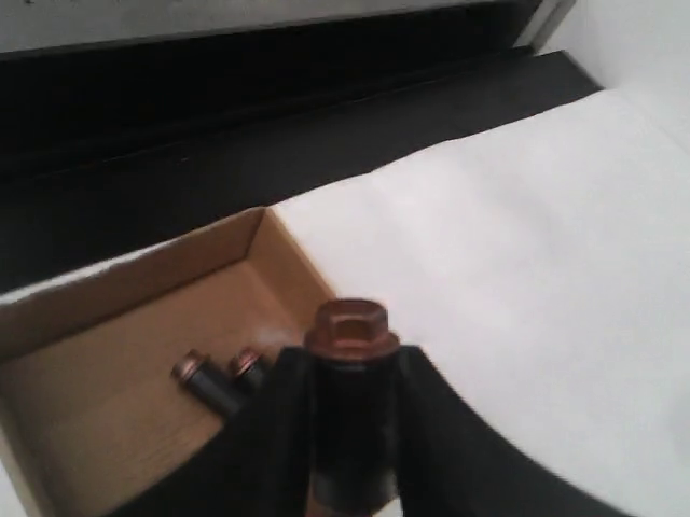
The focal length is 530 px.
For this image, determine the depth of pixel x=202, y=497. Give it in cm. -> 6.5 centimetres
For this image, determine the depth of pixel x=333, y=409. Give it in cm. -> 10.3 centimetres
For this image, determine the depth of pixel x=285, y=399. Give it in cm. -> 9.1 centimetres
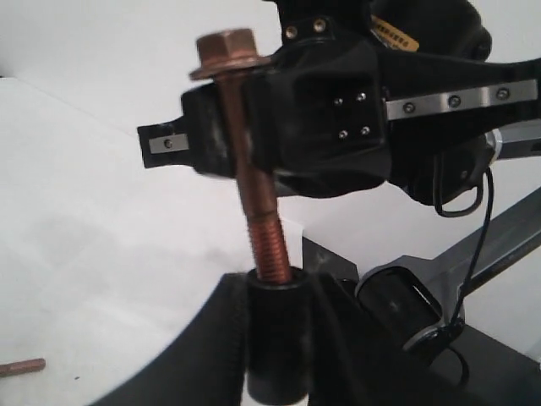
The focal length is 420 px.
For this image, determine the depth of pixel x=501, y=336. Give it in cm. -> 76.4 centimetres
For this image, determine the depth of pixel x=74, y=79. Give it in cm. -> 70.5 centimetres
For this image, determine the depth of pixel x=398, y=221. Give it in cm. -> 70.2 centimetres
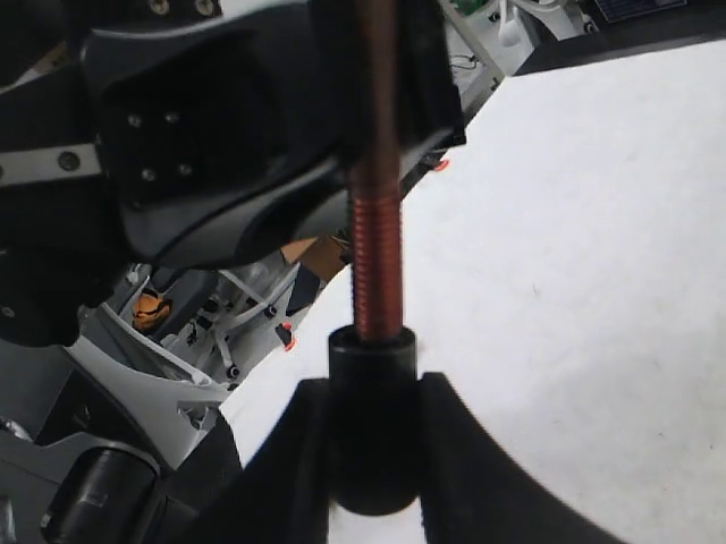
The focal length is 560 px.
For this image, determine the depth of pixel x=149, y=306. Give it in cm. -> 276.4 centimetres
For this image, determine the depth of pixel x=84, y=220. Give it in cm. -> 15.3 centimetres
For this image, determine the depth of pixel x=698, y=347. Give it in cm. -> 31.5 centimetres
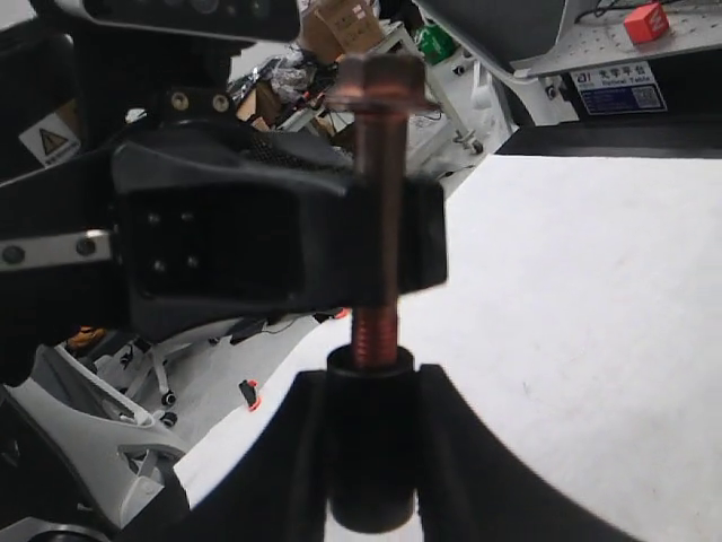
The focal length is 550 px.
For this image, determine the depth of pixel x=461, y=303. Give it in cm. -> 55.6 centimetres
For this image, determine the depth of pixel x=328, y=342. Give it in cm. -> 65.1 centimetres
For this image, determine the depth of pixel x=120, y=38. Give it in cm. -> 18.7 centimetres
